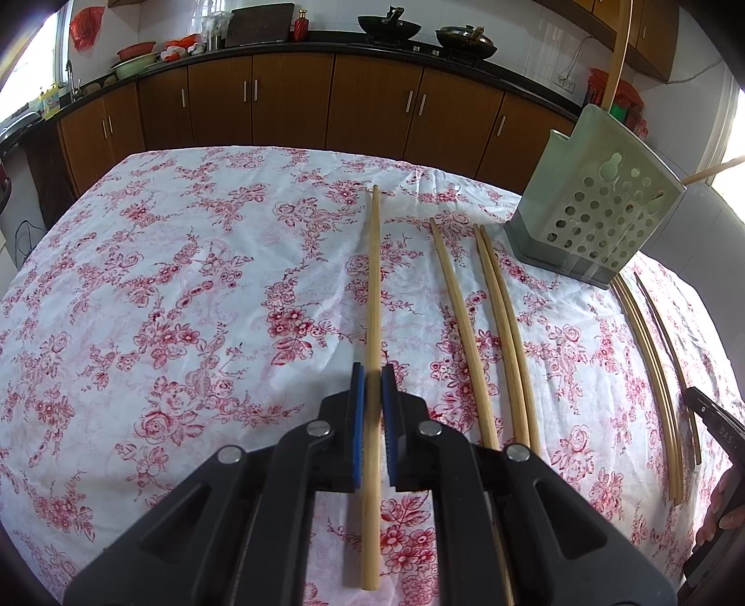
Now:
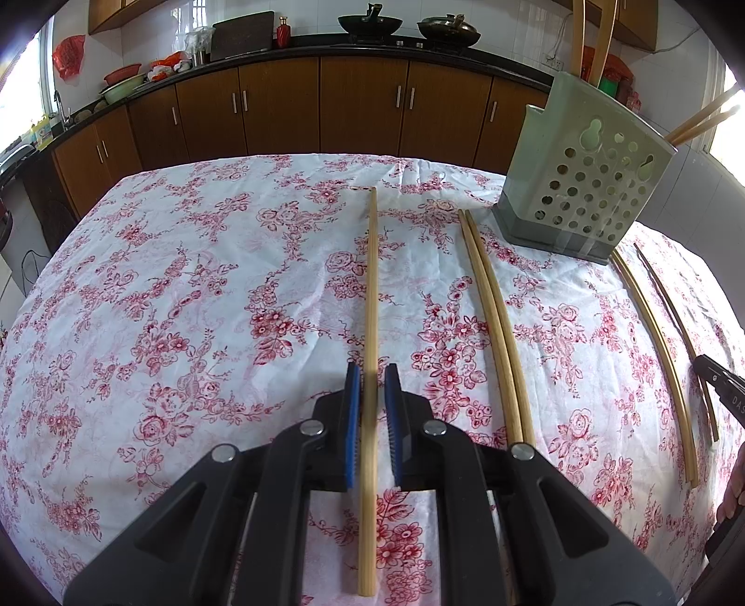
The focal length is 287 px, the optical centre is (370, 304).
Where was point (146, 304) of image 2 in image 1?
[152, 290]
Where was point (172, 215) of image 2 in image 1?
[182, 198]
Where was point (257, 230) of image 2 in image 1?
[274, 224]
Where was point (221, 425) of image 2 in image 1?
[234, 427]
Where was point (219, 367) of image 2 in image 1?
[232, 364]
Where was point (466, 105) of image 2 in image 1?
[475, 117]
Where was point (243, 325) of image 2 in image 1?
[260, 322]
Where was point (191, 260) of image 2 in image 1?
[202, 248]
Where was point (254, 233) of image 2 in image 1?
[271, 226]
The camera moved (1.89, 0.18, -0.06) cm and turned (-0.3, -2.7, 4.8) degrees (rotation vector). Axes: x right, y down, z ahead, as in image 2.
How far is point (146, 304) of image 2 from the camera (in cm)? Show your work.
Same point in image 1: (152, 290)
Lens distortion: too large to triangulate
Depth ≈ 14.6 cm
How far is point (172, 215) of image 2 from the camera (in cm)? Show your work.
Same point in image 1: (182, 198)
Lens distortion: too large to triangulate
Depth ≈ 20.9 cm
